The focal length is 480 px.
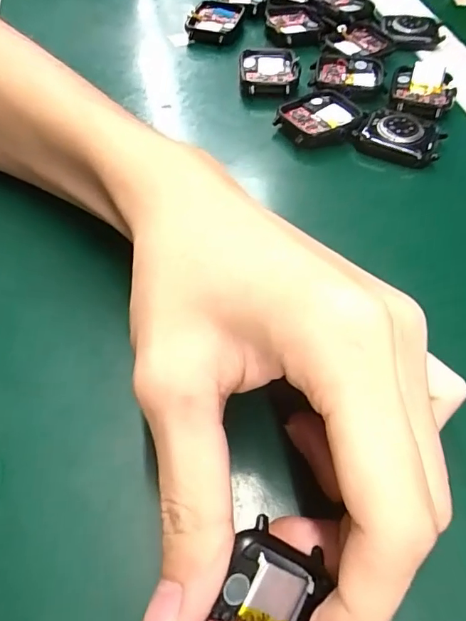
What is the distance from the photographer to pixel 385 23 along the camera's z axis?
33.7 cm

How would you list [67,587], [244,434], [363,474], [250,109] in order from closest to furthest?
1. [363,474]
2. [67,587]
3. [244,434]
4. [250,109]

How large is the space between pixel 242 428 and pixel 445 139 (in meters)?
0.20

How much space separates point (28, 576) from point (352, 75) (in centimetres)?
31.4

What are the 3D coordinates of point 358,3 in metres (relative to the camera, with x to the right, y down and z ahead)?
(0.092, -0.223, 0.339)

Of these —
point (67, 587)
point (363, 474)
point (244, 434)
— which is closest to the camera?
point (363, 474)

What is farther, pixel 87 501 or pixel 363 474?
pixel 87 501

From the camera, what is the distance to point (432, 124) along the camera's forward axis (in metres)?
0.27

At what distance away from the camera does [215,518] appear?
4.76 inches

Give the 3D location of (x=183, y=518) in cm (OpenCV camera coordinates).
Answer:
(-1.2, 5.2, 12.1)

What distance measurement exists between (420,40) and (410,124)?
111mm

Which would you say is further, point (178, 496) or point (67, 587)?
point (67, 587)

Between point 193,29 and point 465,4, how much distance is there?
0.25m

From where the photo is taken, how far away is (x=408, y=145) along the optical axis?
257 mm

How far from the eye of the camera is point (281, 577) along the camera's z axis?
130mm

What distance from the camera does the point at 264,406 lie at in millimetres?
172

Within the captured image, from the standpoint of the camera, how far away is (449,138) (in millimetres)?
267

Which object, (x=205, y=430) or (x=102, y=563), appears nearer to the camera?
(x=205, y=430)

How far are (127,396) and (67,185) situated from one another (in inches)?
3.71

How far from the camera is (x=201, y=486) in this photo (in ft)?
0.40

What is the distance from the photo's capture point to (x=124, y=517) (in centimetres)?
15.5

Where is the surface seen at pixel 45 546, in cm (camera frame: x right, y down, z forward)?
(-5.8, 7.3, 15.0)

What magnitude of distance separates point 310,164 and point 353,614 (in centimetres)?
22.3
